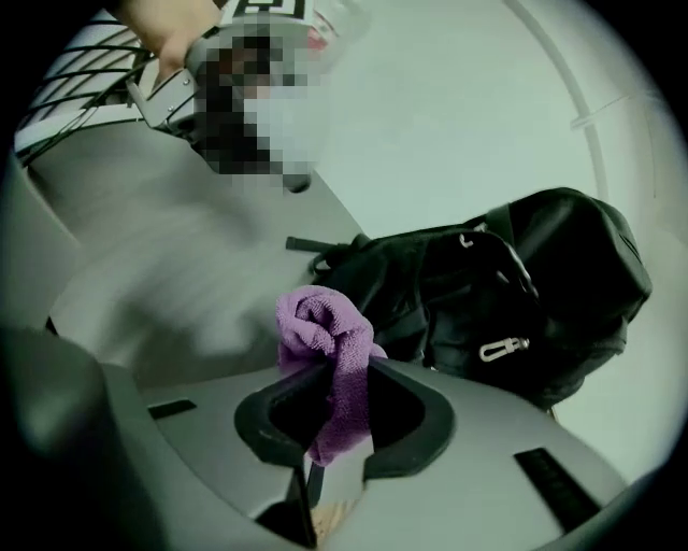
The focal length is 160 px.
The depth gap between the point at (432, 238) and the farther point at (257, 235) is 6.5 centimetres.
The depth gap between the point at (428, 327) and the farther point at (378, 132) is 34.0 centimetres.
The depth gap between the point at (431, 339) and the farther point at (212, 244) is 3.1 centimetres.
In camera coordinates, the point at (473, 182) has a depth of 49.8 centimetres.
The direct distance between the point at (212, 244) and the point at (431, 339) works out to 29.1 centimetres.
From the point at (432, 238) to the point at (428, 327) it is 10.9 centimetres.
